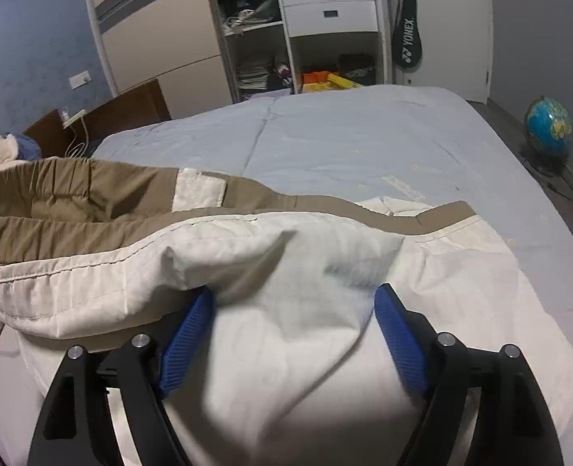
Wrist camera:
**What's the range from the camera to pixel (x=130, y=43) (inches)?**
41.2 inches.

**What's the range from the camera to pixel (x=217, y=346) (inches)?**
4.0 inches.

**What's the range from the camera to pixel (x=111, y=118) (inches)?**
38.4 inches.

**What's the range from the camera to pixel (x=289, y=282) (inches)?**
4.4 inches.

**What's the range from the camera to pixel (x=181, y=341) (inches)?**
3.1 inches.

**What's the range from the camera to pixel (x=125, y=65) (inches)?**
45.5 inches.

